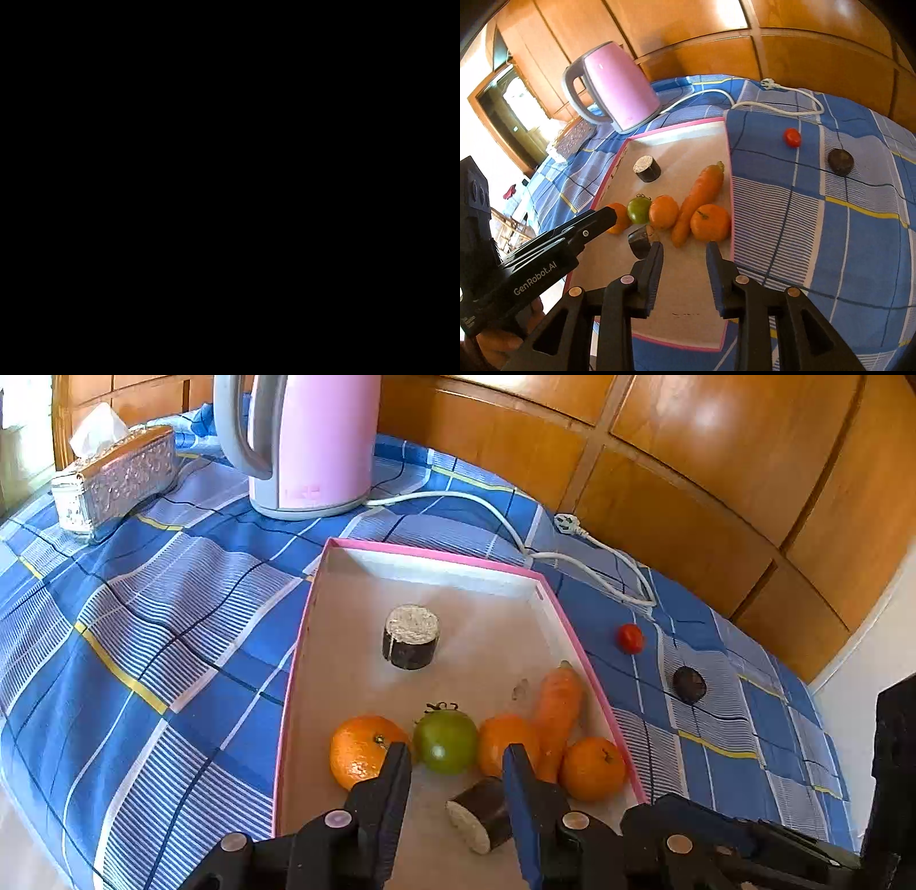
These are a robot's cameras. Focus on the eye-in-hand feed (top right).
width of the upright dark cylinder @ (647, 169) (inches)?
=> 1.3 in
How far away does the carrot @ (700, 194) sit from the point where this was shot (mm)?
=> 184 mm
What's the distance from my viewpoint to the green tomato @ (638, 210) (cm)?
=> 19.7 cm
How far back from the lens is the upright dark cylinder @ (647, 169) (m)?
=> 0.238 m
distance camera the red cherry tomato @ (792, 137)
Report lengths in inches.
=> 7.9 in
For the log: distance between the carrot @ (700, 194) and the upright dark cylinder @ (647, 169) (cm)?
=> 9.3 cm
